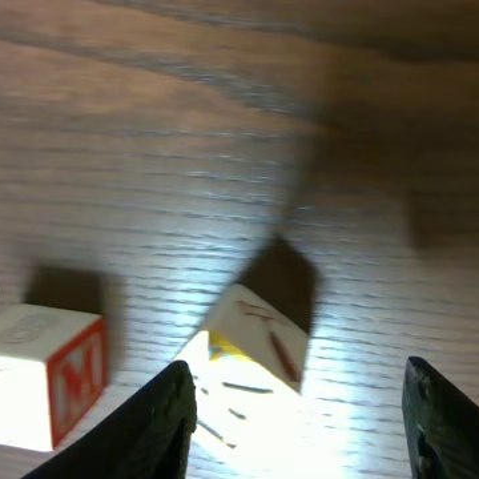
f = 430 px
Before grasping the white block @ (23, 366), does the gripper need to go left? yes
